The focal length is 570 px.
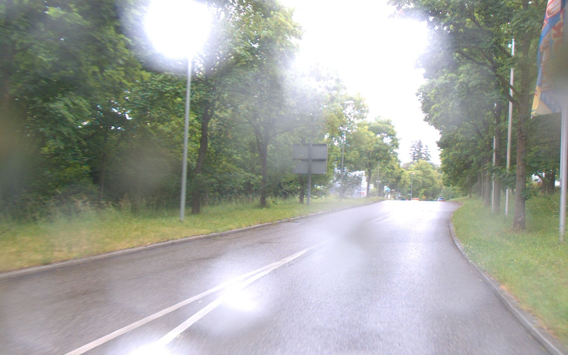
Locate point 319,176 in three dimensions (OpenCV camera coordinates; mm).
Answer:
(2784, -87, 45293)

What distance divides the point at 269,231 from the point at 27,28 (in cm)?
1081

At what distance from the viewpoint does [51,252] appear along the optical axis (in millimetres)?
10817

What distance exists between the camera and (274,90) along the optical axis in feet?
77.8

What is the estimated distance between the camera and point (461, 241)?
50.0 ft

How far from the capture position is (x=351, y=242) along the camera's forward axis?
15.7m

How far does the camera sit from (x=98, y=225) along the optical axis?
1618 centimetres

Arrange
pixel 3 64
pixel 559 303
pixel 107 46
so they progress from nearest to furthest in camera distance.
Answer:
1. pixel 559 303
2. pixel 3 64
3. pixel 107 46

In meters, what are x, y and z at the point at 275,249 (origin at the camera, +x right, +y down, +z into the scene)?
(-0.22, 1.68, 14.15)

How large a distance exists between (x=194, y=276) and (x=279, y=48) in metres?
14.2

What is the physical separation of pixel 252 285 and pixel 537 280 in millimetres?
4032

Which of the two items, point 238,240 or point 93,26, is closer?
point 93,26

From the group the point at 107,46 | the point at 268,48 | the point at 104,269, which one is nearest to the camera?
the point at 104,269

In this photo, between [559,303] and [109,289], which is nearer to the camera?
[559,303]

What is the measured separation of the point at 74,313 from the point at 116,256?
17.7 feet

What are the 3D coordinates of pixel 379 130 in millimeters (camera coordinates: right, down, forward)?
(12422, -5835, 74505)

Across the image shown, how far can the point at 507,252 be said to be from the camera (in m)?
10.9

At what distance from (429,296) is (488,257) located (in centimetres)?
306

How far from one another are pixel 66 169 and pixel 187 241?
48.5ft

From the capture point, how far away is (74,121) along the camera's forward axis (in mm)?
19313

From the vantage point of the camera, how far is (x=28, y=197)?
28427 millimetres

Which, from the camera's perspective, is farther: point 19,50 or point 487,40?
point 487,40

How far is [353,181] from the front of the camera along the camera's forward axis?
63.9 m
